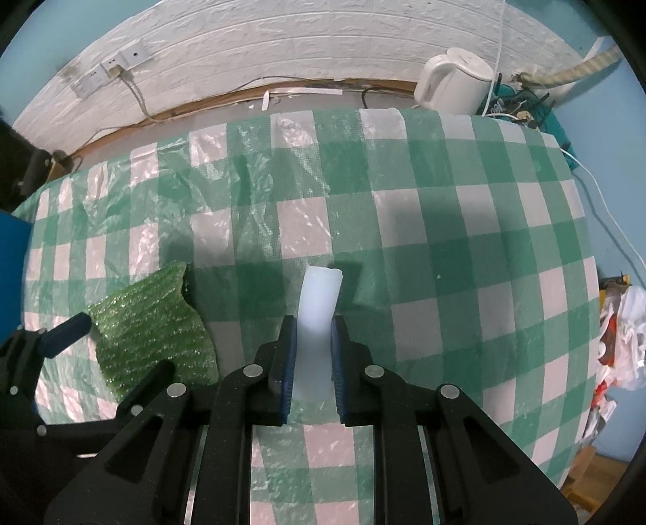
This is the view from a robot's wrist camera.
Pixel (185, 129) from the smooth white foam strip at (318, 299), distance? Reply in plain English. A straight line from pixel (185, 129) to the smooth white foam strip at (318, 299) would be 30.1 inches long.
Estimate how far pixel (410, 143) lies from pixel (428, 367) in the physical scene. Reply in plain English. Pixel (428, 367) and pixel (410, 143) sit about 5.6 inches from each other.
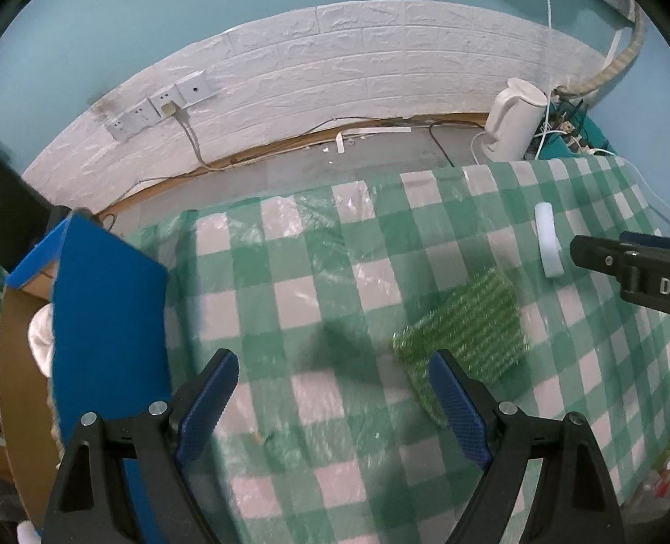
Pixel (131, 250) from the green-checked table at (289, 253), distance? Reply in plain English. A straight line from pixel (131, 250) to the green-checked table at (289, 253) would be 5.0 inches long.
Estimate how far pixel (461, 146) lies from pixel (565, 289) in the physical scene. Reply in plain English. Pixel (565, 289) and pixel (461, 146) sit about 26.2 inches from each other.
